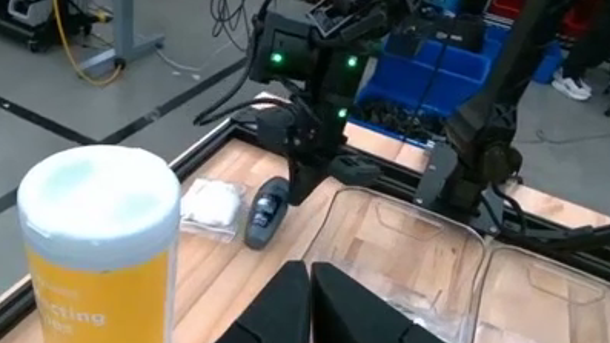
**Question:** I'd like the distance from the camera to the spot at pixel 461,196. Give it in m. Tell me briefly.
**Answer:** Estimated at 0.73 m.

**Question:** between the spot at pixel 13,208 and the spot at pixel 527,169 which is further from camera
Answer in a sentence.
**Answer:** The spot at pixel 527,169 lies farther out.

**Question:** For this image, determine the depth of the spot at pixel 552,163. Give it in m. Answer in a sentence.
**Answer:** It's roughly 2.93 m from the lens.

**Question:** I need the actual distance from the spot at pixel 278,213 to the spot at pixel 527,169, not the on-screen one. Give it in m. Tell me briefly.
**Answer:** Around 2.50 m, point to point.

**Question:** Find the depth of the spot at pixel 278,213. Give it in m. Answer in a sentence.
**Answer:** The spot at pixel 278,213 sits about 0.64 m away.

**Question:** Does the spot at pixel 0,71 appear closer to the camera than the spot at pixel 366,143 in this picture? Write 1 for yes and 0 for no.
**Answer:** 0

